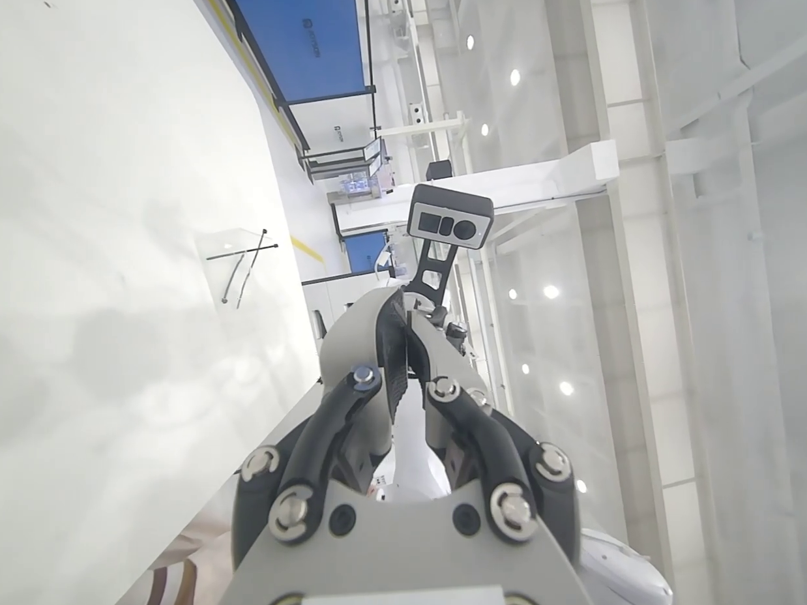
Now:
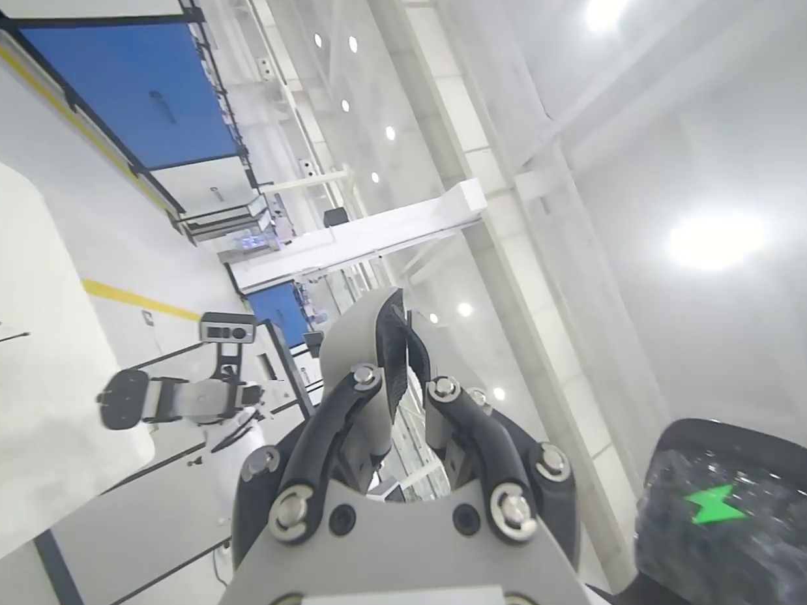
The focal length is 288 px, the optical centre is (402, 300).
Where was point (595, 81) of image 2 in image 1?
out of view
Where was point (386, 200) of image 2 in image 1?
[491, 157]
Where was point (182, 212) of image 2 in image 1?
[307, 149]
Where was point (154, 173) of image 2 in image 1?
[292, 107]
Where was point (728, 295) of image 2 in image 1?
out of view
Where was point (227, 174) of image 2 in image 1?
[352, 113]
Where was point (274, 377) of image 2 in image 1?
hidden
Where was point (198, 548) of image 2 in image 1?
hidden
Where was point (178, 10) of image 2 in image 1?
out of view
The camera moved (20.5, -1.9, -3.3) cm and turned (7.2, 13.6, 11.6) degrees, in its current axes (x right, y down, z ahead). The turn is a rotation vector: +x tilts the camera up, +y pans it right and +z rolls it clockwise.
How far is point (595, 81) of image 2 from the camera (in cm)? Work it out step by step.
Same point in image 1: out of view, so can't triangulate
Estimated depth ≈ 242.5 cm
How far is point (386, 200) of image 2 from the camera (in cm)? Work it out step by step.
Same point in image 1: (491, 157)
Lens distortion: small
Without the rotation = (491, 157) rotated by (-7.2, -13.6, -11.6) degrees = (393, 196)
Parallax in x = 393 - 386 = 7 px, too small to triangulate
Estimated depth ≈ 457.9 cm
